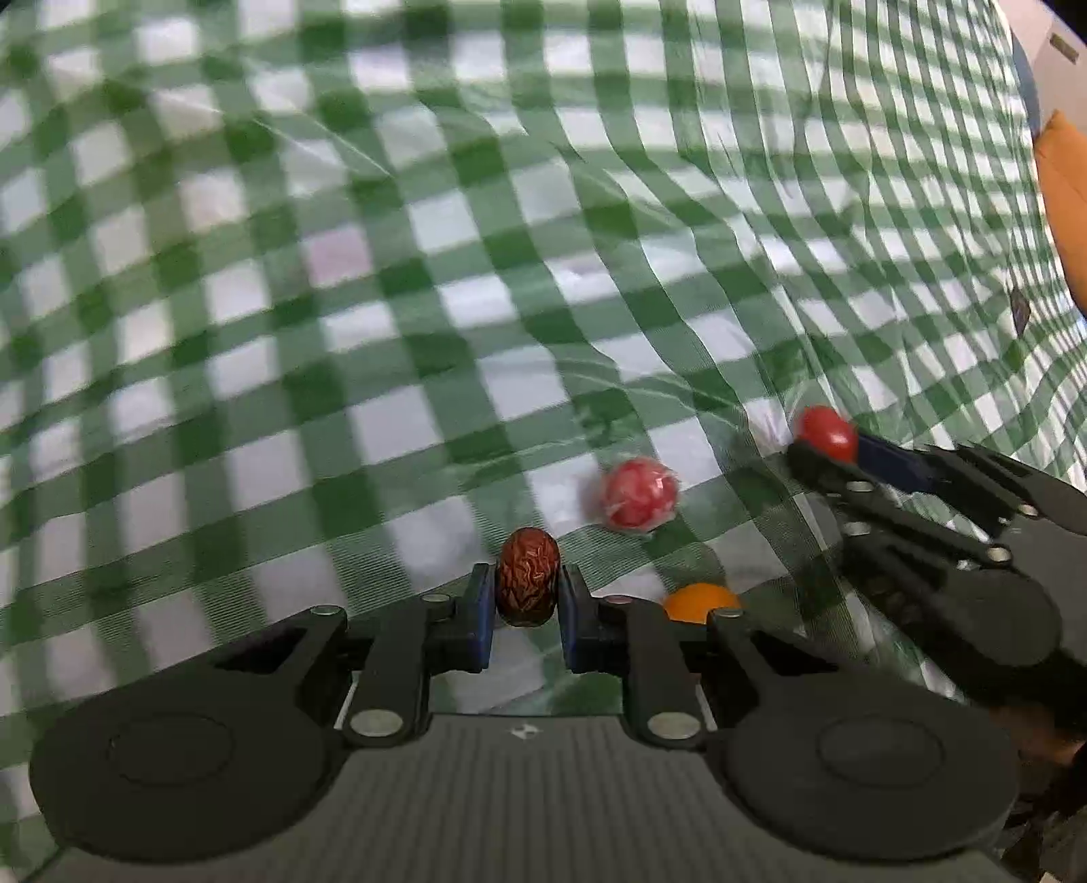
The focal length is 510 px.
position of the wrinkled brown-red date wrt camera, x right, y down, z forward, units centimetres?
Answer:
(0.0, 3.5, 13.9)
